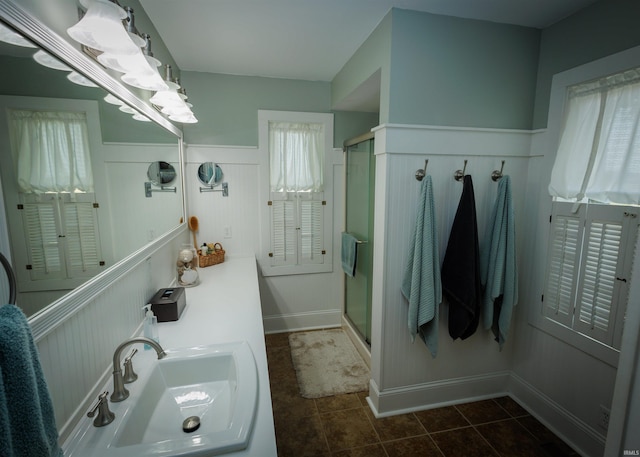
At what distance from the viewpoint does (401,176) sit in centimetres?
180

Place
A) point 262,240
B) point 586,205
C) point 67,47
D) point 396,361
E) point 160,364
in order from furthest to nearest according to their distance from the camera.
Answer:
point 262,240, point 396,361, point 586,205, point 160,364, point 67,47

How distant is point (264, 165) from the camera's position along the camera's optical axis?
9.23 feet

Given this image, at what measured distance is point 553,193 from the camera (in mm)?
1791

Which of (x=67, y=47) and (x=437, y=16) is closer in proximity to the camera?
(x=67, y=47)

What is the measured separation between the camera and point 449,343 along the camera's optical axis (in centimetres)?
205

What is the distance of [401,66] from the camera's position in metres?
1.70

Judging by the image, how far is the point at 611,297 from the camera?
1526 millimetres

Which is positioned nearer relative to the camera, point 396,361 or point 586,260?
point 586,260

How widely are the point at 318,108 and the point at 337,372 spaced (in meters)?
2.38

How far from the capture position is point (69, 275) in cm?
90

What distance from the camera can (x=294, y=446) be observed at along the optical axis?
5.82 ft

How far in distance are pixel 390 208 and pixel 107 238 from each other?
142 centimetres

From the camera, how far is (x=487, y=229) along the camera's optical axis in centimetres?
191

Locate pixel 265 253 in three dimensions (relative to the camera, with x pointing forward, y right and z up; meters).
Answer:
(2.94, -0.54, -0.25)

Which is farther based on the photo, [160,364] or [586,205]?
[586,205]

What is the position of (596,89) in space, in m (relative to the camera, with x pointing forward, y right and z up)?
(1.60, 1.48, 0.74)

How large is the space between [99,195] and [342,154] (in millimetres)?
2235

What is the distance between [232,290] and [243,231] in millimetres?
948

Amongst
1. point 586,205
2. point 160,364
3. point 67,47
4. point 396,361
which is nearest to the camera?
point 67,47

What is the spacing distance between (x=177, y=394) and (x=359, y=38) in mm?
2286

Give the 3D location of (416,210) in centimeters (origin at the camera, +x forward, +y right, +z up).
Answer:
(184, 60, 11)

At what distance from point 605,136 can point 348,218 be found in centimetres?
190
